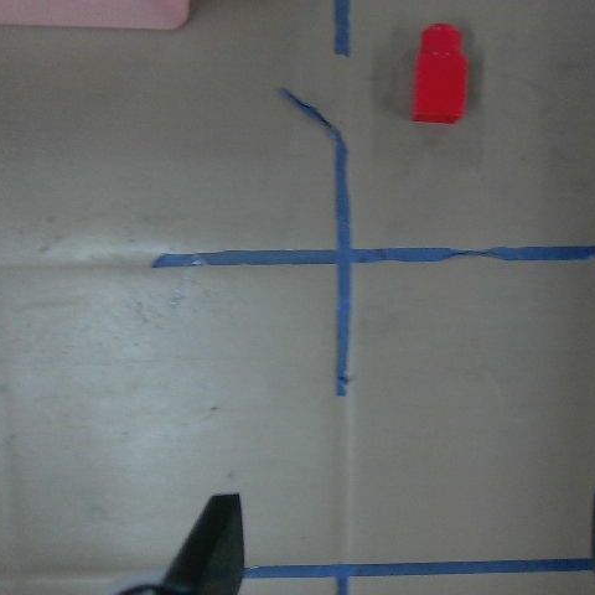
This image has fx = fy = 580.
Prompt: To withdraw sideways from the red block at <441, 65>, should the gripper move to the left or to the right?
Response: Left.

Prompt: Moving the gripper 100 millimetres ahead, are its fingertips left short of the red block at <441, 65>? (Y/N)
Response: Y.

